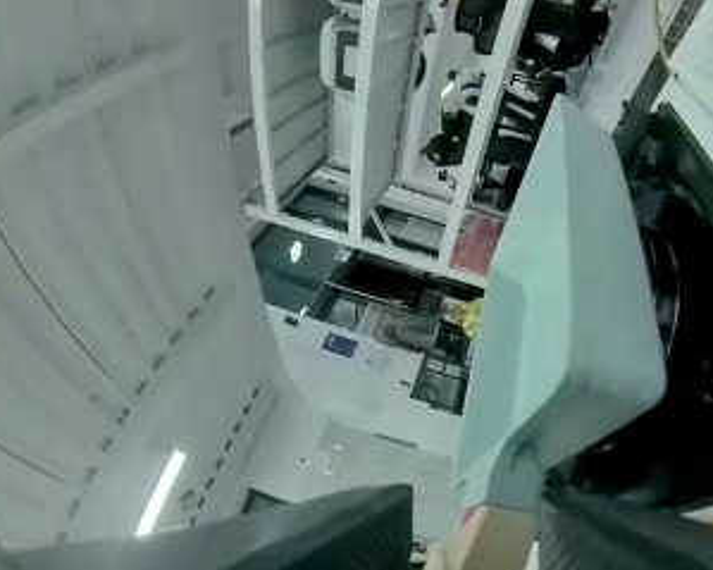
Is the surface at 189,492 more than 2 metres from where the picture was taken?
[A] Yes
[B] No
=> [A]
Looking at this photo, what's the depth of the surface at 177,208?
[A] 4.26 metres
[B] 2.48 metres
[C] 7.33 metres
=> [B]
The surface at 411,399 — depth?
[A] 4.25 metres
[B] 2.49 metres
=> [A]
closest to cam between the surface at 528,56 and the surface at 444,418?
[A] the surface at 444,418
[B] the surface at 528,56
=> [B]
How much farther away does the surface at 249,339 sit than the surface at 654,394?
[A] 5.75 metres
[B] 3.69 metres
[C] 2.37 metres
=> [B]
